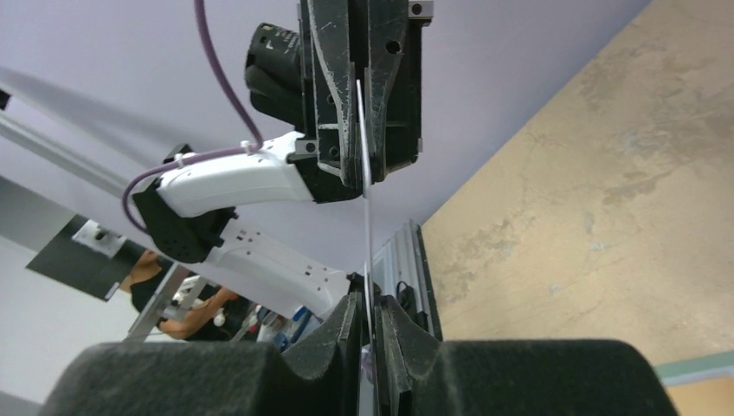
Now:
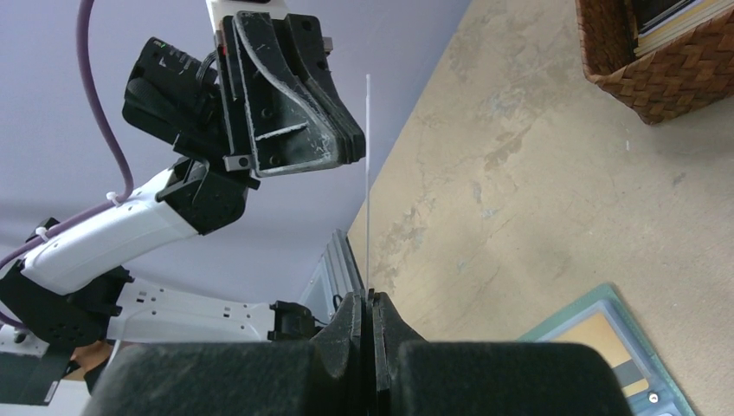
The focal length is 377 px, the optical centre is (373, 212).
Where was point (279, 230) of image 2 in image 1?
[356, 205]
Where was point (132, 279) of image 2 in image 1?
[237, 216]
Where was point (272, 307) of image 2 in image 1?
[348, 277]
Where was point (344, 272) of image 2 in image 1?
[410, 262]
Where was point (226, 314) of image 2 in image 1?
[307, 272]
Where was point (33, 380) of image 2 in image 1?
[100, 275]
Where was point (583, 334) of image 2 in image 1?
[698, 394]
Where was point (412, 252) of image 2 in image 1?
[496, 262]
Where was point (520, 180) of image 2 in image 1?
[646, 223]
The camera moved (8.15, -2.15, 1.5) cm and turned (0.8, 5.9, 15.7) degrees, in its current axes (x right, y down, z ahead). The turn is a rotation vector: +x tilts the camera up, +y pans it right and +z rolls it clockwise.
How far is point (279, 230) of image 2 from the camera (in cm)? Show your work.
Same point in image 1: (356, 205)
Lens distortion: small
Without the rotation = (356, 205) rotated by (-0.8, -5.9, -15.7) degrees = (317, 220)
Disparity in x = 317 - 279 = 38 px
Pixels from centre = 317 - 373 = -56 px
Depth = (focal length × move right - pixels from centre × move ahead) / disparity = (377 × 8.15 - (-56) × 1.5) / 38 = (3072.55 - (-84)) / 38 = 3156.55 / 38 = 83.1 cm
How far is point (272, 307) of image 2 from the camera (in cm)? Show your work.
Same point in image 1: (348, 277)
Lens distortion: small
Without the rotation = (348, 277) rotated by (-0.8, -5.9, -15.7) degrees = (329, 293)
Disparity in x = 329 - 272 = 57 px
Pixels from centre = 329 - 373 = -44 px
Depth = (focal length × move right - pixels from centre × move ahead) / disparity = (377 × 8.15 - (-44) × 1.5) / 57 = (3072.55 - (-66)) / 57 = 3138.55 / 57 = 55.1 cm
